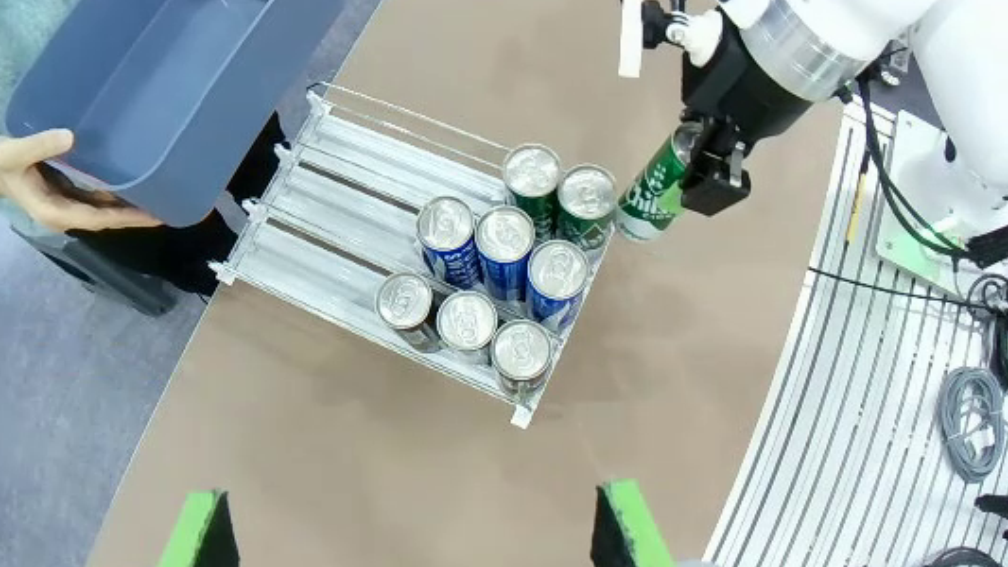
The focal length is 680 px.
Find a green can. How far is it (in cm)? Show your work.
Location: (532, 167)
Endpoints: (507, 192), (555, 192)
Span in the image = 555 - 507 = 48 px
Actual span ≈ 4.1 cm
Distance from the camera = focal length × actual span / span in the image = 680 × 4.1 / 48 = 58.1 cm
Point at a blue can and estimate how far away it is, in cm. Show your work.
Location: (507, 229)
Endpoints: (480, 252), (528, 260)
Span in the image = √((528 - 480)² + (260 - 252)²) = 49 px
Actual span ≈ 4.1 cm
Distance from the camera = focal length × actual span / span in the image = 680 × 4.1 / 49 = 56.9 cm
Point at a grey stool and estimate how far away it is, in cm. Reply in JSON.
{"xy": [157, 301], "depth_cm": 167.3}
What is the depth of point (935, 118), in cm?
154.9
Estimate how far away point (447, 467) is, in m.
0.667
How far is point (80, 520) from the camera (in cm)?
159.7
